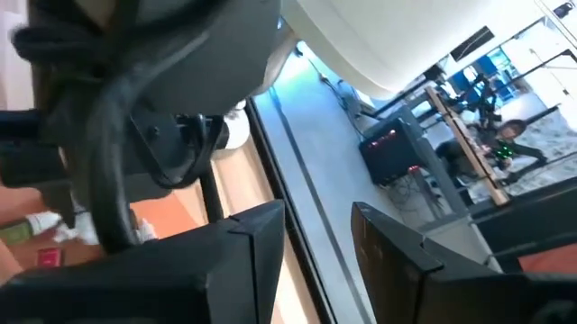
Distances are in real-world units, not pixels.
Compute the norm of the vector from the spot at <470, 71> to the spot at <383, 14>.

356.0 cm.

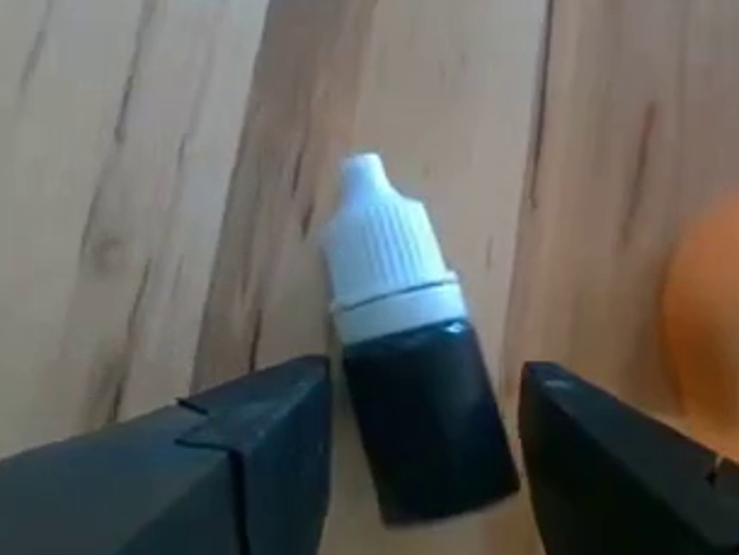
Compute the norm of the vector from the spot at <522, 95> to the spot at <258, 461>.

7.5 cm.

